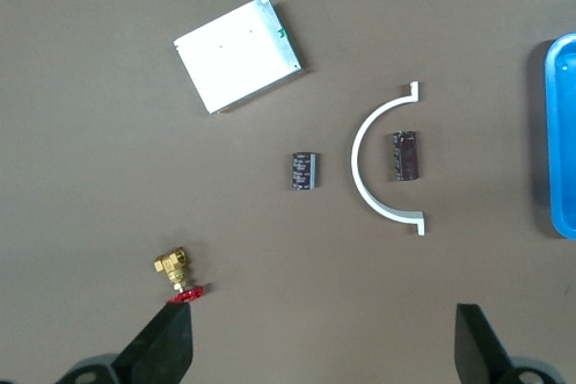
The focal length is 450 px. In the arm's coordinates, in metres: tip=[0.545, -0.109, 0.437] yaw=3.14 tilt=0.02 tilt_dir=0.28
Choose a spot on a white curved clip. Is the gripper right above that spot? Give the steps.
White curved clip: pixel (413, 217)
Spot straight below the gripper: (351, 173)
Gap right in the picture: about 0.080 m
Gap up in the picture: about -0.058 m
Picture right, in the arm's axes = (cos(yaw), sin(yaw)) = (cos(3.14), sin(3.14)) = (-1.000, 0.002)
Picture up, in the arm's axes = (-sin(yaw), cos(yaw)) = (-0.002, -1.000)
Move = gap right * picture right + gap up * picture up = 0.080 * (-1.000, 0.002) + (-0.058) * (-0.002, -1.000) = (-0.080, 0.058) m
Goal = tip + move = (0.545, -0.109) + (-0.080, 0.058) = (0.465, -0.051) m
Distance to move = sqrt((-0.080)^2 + 0.058^2) = 0.099 m
Lined up (within 0.02 m)? 0.099 >= 0.02, so no
